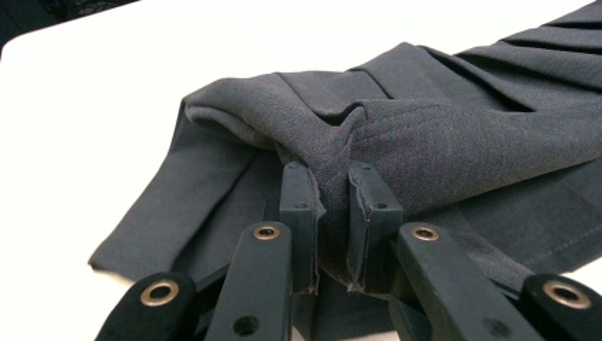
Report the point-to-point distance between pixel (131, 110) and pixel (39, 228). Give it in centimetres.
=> 12
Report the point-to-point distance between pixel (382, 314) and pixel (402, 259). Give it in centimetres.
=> 11
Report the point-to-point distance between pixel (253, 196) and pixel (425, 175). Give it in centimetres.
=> 11
